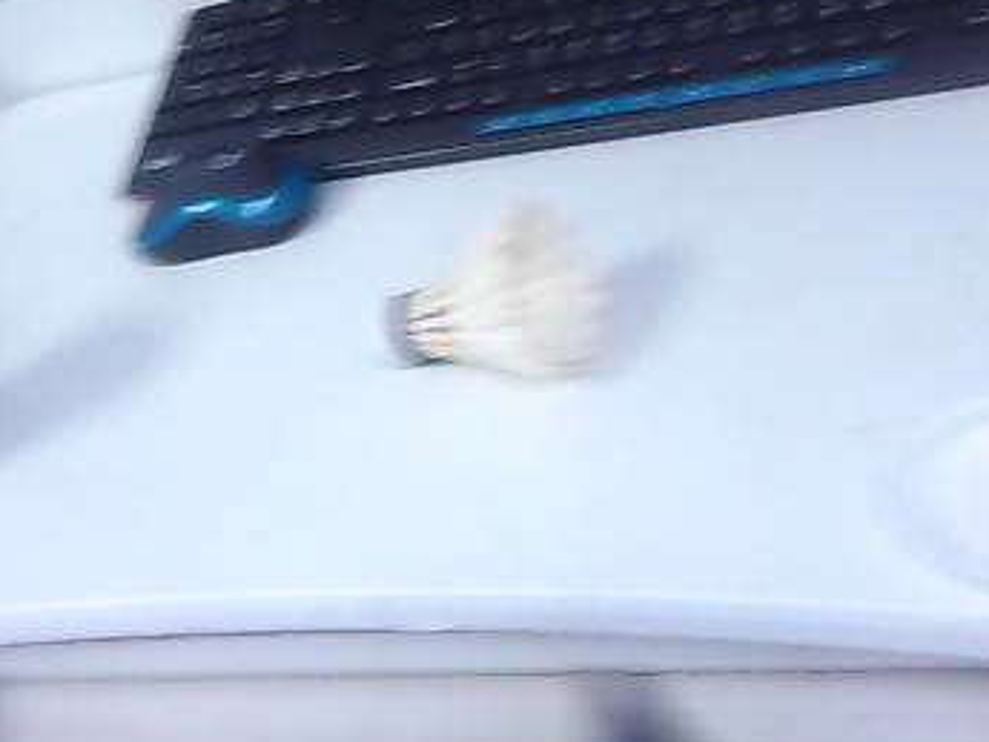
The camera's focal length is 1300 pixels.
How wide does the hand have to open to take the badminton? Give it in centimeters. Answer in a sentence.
I'd estimate 6.5 centimetres.
